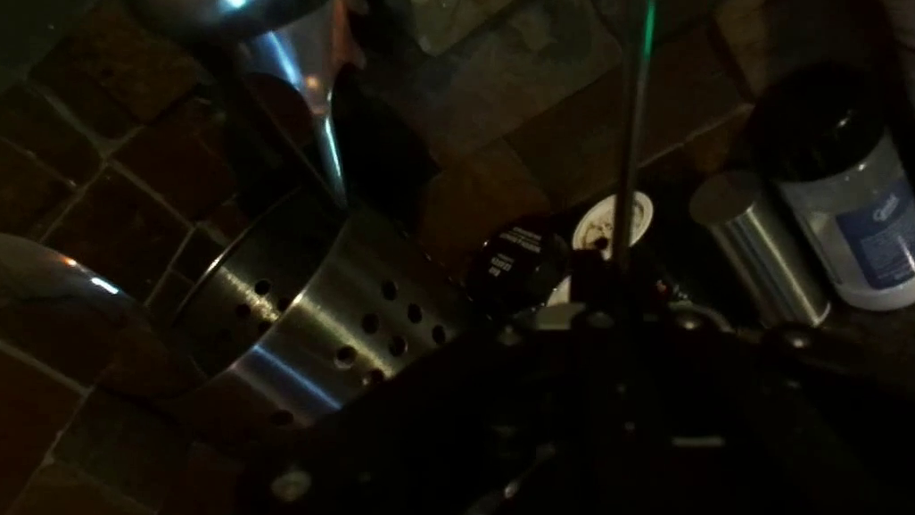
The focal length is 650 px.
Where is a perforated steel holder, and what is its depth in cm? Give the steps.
Position in the image: (322, 304)
Edge pixels: (205, 375), (410, 242)
Span in the image = sqrt((410 - 205)^2 + (375 - 242)^2) = 244 px
Physical span ≈ 9.1 cm
Depth = focal length * physical span / span in the image = 650 * 9.1 / 244 = 24.2 cm
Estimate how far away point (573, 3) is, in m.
0.256
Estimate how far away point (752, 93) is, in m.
0.274
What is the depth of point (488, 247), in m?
0.321
